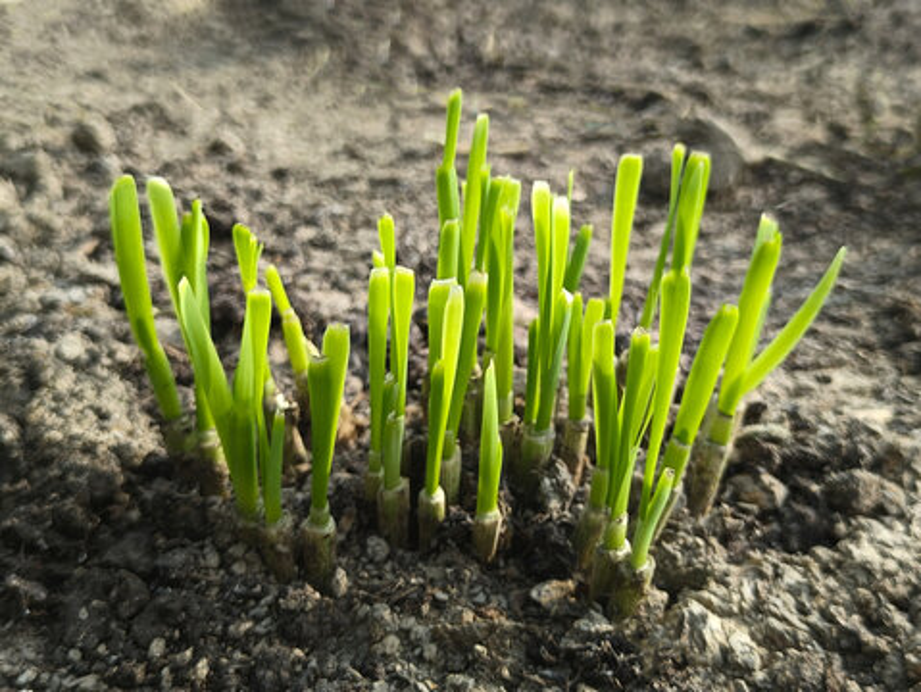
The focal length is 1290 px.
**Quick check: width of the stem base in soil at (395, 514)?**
about 0.8cm

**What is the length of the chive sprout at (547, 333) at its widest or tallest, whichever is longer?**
about 7.8cm

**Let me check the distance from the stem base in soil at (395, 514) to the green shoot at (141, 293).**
about 8.9cm

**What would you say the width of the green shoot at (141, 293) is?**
about 0.6cm

